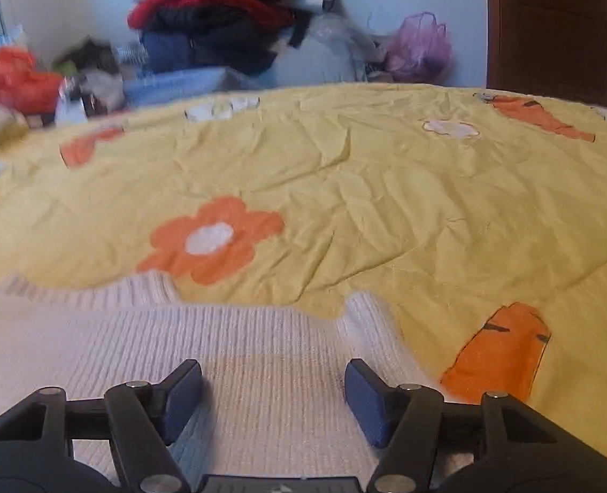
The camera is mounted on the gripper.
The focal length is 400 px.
How much farther from the camera is the spot at pixel (232,36) than the spot at pixel (183,333)?
(a) 9.8in
(b) 46.4in
(c) 21.3in
b
Find out if the spot at pixel (307,167) is farther than 7in from the camera
(a) Yes
(b) No
a
Can you tell how far the spot at pixel (262,23) is from the camera?
(a) 36.2in
(b) 55.9in
b
